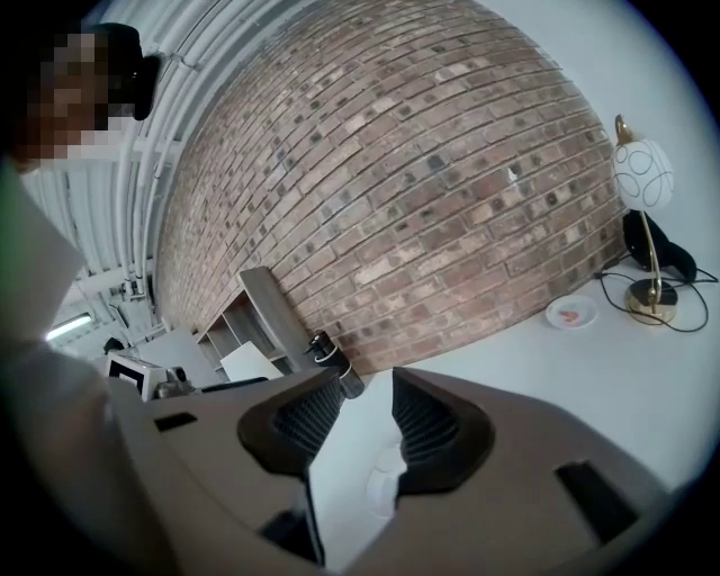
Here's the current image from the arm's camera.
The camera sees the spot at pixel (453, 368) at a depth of 0.425 metres.
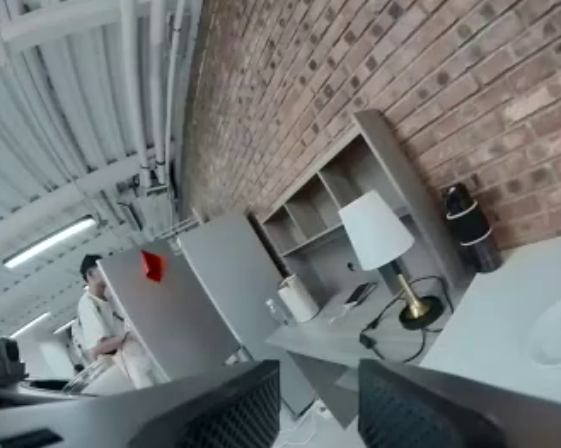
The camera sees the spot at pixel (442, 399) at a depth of 0.061 metres.
